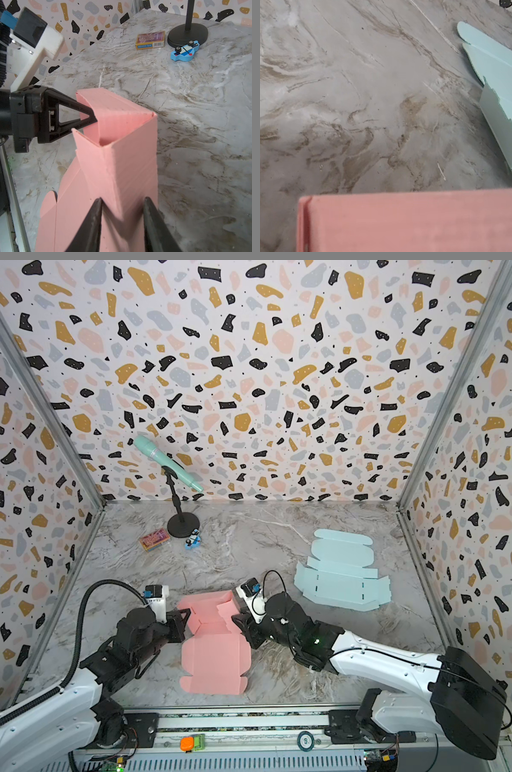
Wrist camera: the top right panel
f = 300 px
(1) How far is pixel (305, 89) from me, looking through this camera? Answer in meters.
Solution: Estimated at 0.262 m.
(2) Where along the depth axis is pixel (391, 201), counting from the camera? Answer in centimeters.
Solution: Close to 7.8 cm.
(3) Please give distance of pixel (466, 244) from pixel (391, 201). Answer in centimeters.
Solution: About 1.9 cm apart.
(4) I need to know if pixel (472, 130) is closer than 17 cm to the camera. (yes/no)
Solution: No
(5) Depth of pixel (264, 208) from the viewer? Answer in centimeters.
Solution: Roughly 18.2 cm.
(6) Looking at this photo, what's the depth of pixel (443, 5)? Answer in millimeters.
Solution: 575 mm.
